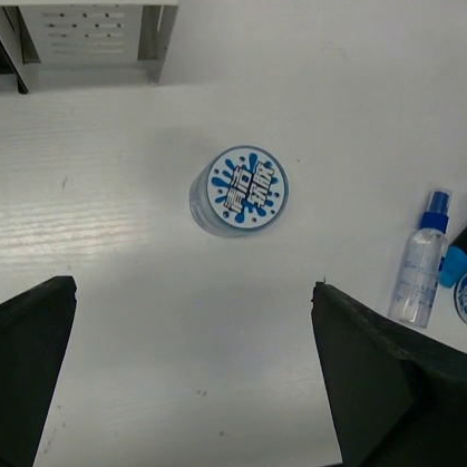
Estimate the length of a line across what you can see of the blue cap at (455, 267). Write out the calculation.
Actual size ≈ 3.7 cm
Opposite edges: (449, 286), (462, 250)
Apparent size = sqrt((462 - 449)^2 + (286 - 250)^2) = 38 px
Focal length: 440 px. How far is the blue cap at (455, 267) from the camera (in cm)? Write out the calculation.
Distance = focal length * actual size / apparent size = 440 * 3.7 / 38 = 42.8 cm
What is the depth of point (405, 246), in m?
0.419
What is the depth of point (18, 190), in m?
0.353
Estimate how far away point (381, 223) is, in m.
0.415
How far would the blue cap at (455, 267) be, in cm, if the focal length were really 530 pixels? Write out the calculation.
Distance = focal length * actual size / apparent size = 530 * 3.7 / 38 = 51.6 cm
